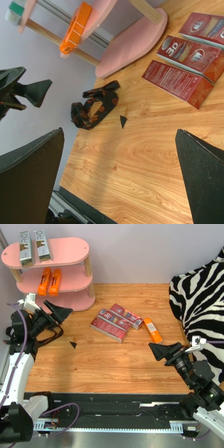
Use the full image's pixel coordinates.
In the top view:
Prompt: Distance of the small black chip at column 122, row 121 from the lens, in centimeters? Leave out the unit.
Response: 60.7

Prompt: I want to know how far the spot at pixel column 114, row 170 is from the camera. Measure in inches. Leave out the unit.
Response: 21.5

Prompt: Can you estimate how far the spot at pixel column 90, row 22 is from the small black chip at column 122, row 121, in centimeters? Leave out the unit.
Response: 31.0

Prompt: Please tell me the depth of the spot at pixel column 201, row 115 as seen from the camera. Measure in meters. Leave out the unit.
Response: 0.387

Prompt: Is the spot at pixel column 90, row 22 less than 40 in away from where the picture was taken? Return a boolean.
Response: true

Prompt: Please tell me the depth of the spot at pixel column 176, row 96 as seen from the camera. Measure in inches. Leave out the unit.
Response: 16.0

